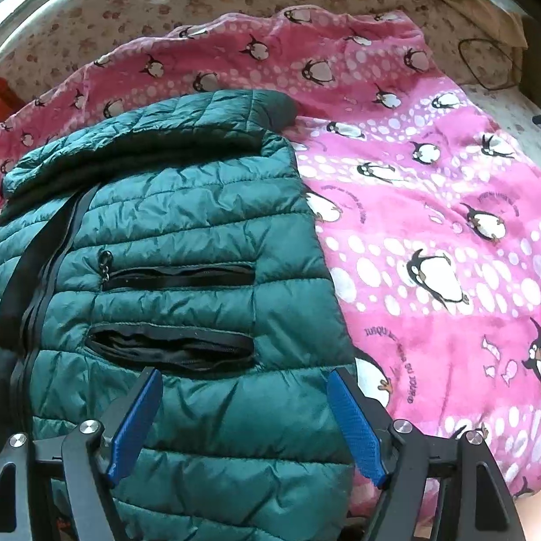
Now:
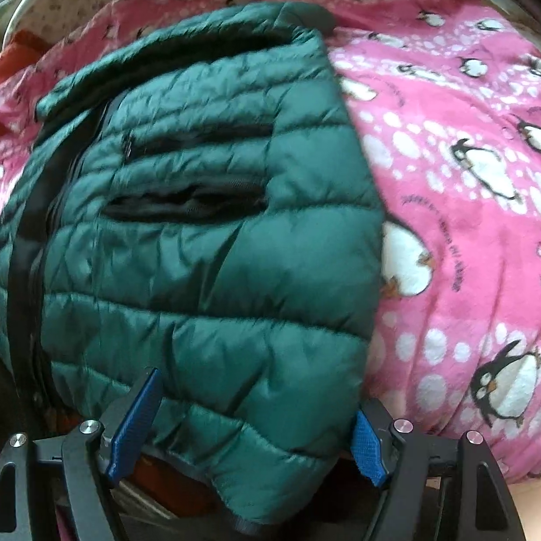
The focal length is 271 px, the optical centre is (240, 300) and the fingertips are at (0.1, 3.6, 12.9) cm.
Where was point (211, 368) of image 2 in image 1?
[223, 495]
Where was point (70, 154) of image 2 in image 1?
[42, 255]
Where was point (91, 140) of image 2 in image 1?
[63, 242]
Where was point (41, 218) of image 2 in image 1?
[16, 326]
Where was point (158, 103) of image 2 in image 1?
[132, 217]
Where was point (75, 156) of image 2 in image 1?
[48, 260]
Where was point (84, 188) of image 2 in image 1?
[63, 309]
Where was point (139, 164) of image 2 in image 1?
[121, 295]
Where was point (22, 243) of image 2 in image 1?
out of view
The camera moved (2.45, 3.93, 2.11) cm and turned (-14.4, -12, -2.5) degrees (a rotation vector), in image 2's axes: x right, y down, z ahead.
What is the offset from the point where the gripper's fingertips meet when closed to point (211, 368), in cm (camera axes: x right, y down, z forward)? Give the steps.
In image 1: (223, 495)
Lens distortion: too large to triangulate
Estimated depth ~ 10.8 cm
Right of the camera = (x - centre x) * depth / focal length = (211 - 240) * 10.8 / 271 = -1.2 cm
Down from the camera = (y - centre y) * depth / focal length = (368 - 300) * 10.8 / 271 = 2.7 cm
Offset = (right, down, depth) - fingertips = (-1.2, 2.7, 10.8) - (0.1, 3.6, 12.9) = (-1.3, -0.9, -2.1) cm
Would the fingertips close on that exact spot? maybe
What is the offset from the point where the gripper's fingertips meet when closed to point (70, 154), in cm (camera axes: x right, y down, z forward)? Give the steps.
In image 1: (42, 255)
Lens distortion: too large to triangulate
Estimated depth ~ 19.1 cm
Right of the camera ~ -16.2 cm
Down from the camera ~ -14.0 cm
Offset = (right, down, depth) - fingertips = (-16.2, -14.0, 19.1) - (0.1, 3.6, 12.9) = (-16.3, -17.6, 6.2) cm
Would the fingertips close on that exact spot? no
